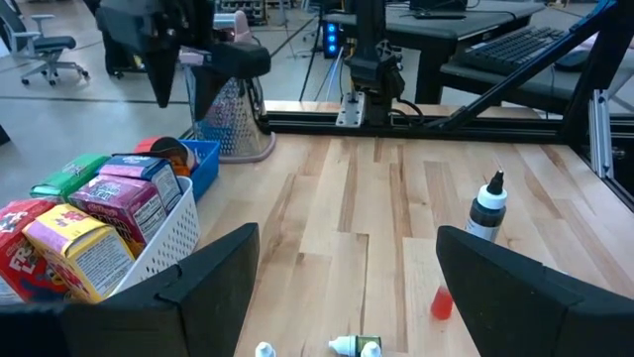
The end effector points straight at the label @ (104,263) after shifting 19.2 centimeters left and 10.1 centimeters down.
The along-axis distance from the fingertips to the small bottle @ (487,211) works out to 21.8 centimeters.
The lateral offset of the small bottle @ (487,211) from the gripper fingertips is 17.1 centimeters right.
Ignoring sideways offset, the label @ (104,263) is ahead of the fingertips along the approach axis by 13.2 centimeters.
